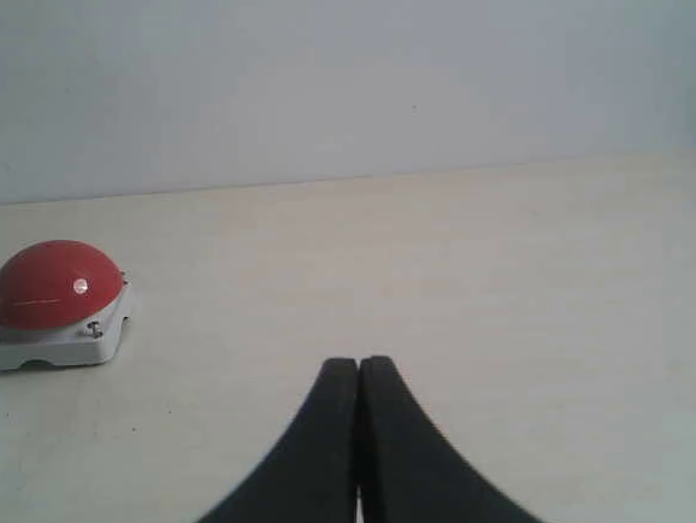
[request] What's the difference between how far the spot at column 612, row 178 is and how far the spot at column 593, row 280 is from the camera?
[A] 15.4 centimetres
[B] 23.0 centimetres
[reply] A
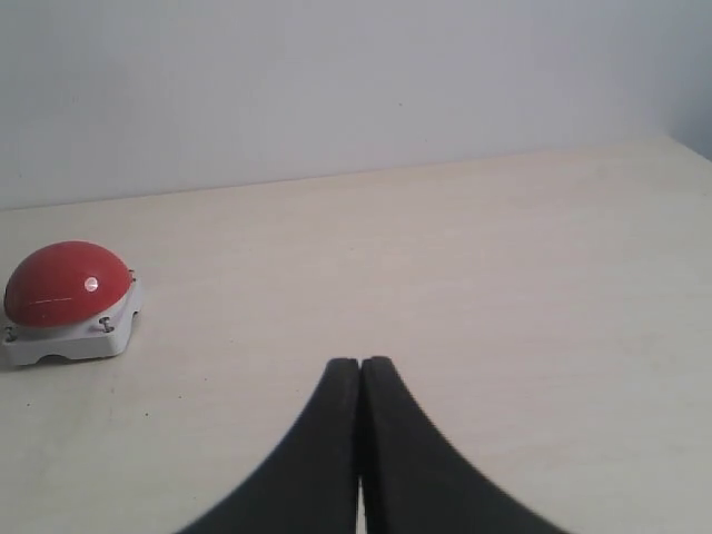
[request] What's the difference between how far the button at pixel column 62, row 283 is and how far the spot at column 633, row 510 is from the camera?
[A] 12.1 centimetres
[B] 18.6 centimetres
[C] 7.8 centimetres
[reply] A
